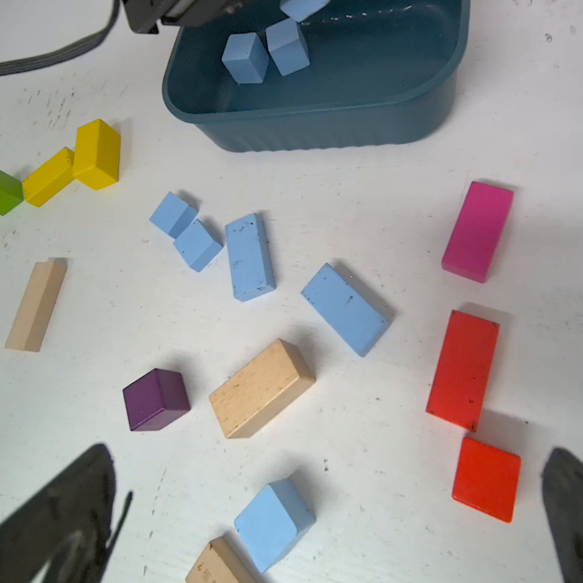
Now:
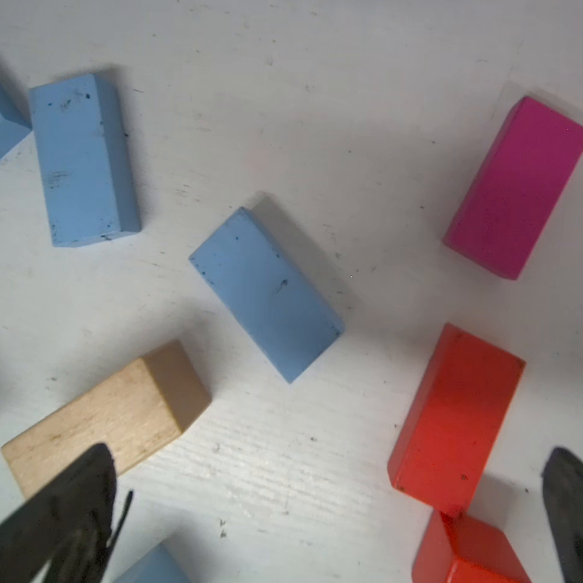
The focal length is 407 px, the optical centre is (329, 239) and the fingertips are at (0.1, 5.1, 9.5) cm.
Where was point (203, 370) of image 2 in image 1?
[310, 361]
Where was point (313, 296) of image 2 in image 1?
[369, 306]
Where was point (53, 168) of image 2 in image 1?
[235, 259]
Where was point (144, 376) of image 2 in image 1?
[279, 348]
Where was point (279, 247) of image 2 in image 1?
[347, 281]
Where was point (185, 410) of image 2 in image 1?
[298, 371]
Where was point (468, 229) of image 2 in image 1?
[451, 257]
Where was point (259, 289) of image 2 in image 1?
[338, 303]
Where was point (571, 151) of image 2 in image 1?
[505, 203]
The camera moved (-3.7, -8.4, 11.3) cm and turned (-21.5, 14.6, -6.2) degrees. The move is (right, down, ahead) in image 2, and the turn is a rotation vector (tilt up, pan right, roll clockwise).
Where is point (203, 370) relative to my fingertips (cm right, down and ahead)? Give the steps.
Same point in image 1: (310, 361)
Lens distortion: small
Corrected for the turn = (310, 361) rotated by (21.5, -14.6, 6.2) degrees = (199, 198)
Shift in y = 198 − 370 = -172 px
Pixels from centre = 198 − 239 = -41 px
Depth = (focal length × move down − pixels from centre × move ahead) ÷ shift = (407 × (-8.4) − (-41) × 11.3) ÷ (-172) = (-3418.8 − (-463.3)) ÷ (-172) = -2955.5 ÷ (-172) = 17.2 cm
Right of the camera ≈ -5.3 cm
Down from the camera ≈ 5.2 cm
Offset = (right, down, depth) − fingertips = (-5.3, 5.2, 17.2) − (0.1, 5.1, 9.5) = (-5.4, 0.1, 7.7) cm
Between the fingers? no
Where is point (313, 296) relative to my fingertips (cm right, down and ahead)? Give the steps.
Same point in image 1: (369, 306)
Lens distortion: small
Corrected for the turn = (369, 306) rotated by (21.5, -14.6, 6.2) degrees = (264, 149)
Shift in y = 149 − 296 = -147 px
Pixels from centre = 149 − 239 = -90 px
Depth = (focal length × move down − pixels from centre × move ahead) ÷ shift = (407 × (-8.4) − (-90) × 11.3) ÷ (-147) = (-3418.8 − (-1017)) ÷ (-147) = -2401.8 ÷ (-147) = 16.3 cm
Right of the camera ≈ -0.6 cm
Down from the camera ≈ 2.1 cm
Offset = (right, down, depth) − fingertips = (-0.6, 2.1, 16.3) − (0.1, 5.1, 9.5) = (-0.7, -3.0, 6.8) cm
Between the fingers? no
